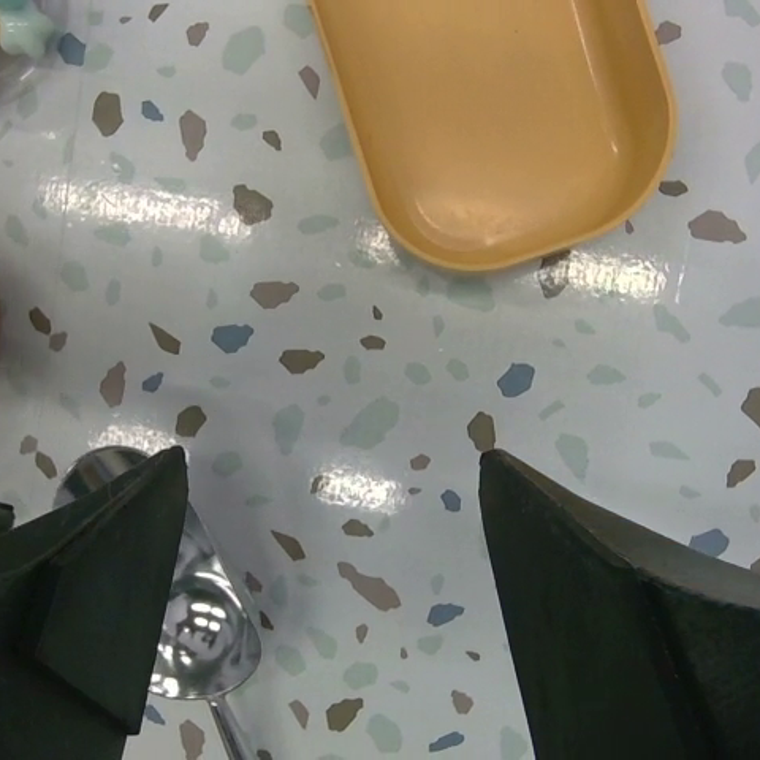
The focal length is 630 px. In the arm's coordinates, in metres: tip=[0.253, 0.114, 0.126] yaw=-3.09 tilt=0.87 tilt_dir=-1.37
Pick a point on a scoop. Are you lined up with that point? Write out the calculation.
Scoop: at (209, 645)
Spot straight below the gripper: (380, 426)
Offset right in the image ~ -0.068 m
Offset up in the image ~ -0.090 m
Image right, in the arm's axes = (cos(yaw), sin(yaw)) = (cos(-3.09), sin(-3.09)) = (-0.999, -0.052)
Image up, in the arm's axes = (-sin(yaw), cos(yaw)) = (0.052, -0.999)
Move = offset right * image right + offset up * image up = -0.068 * (-0.999, -0.052) + (-0.090) * (0.052, -0.999) = (0.063, 0.093) m
Goal = tip + move = (0.253, 0.114) + (0.063, 0.093) = (0.316, 0.207) m
Length of the move = sqrt(0.063**2 + 0.093**2) = 0.112 m
Lined up (within 0.02 m)? 0.112 >= 0.02, so no
